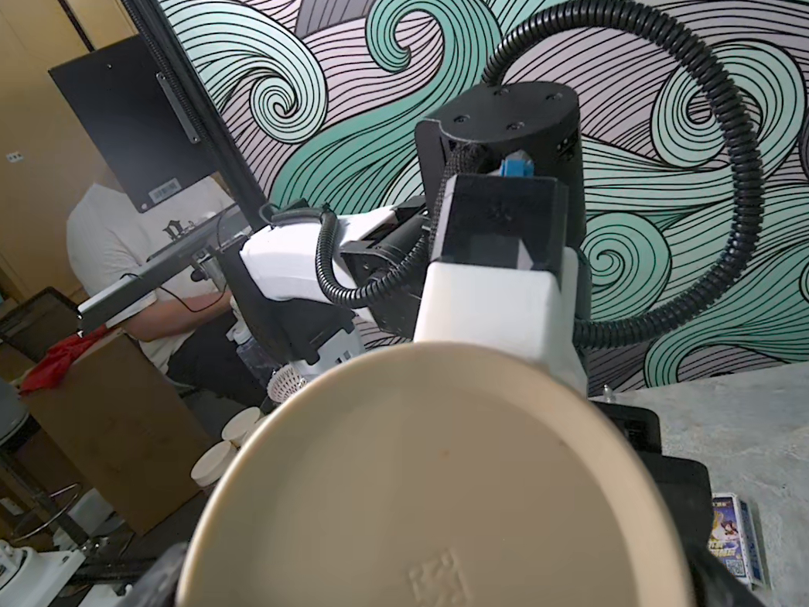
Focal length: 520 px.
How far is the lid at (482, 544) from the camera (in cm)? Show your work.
Actual span ≈ 7.8 cm
Endpoints: (192, 544), (678, 544)
Span in the image = 678 - 192 = 486 px
Depth = focal length * actual span / span in the image = 520 * 7.8 / 486 = 8.3 cm
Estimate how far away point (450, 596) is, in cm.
8.1
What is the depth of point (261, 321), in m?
0.481
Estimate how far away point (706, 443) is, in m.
0.670
